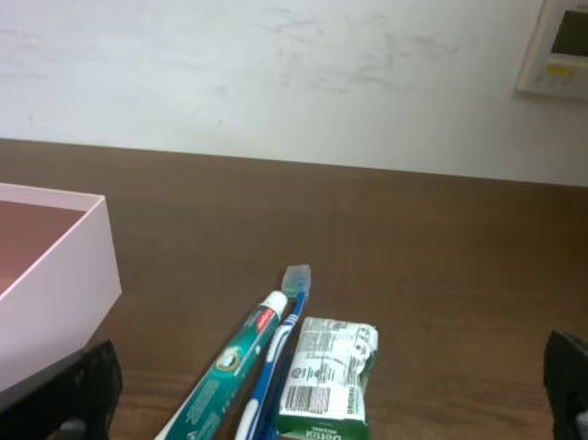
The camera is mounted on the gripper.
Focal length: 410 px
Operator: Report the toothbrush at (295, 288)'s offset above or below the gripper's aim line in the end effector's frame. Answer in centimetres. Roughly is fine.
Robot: You'd move 14 cm down.
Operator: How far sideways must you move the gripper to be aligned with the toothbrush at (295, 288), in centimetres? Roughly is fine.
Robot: Just about 2 cm to the left.
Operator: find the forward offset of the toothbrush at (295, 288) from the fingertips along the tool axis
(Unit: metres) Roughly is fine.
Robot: 0.22 m forward.
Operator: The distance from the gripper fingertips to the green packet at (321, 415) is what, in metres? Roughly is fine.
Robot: I estimate 0.16 m.
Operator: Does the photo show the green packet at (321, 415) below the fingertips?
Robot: Yes.
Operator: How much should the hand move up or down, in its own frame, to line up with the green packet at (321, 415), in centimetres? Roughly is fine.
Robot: Go 13 cm down.
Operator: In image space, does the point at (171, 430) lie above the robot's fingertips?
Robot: No.
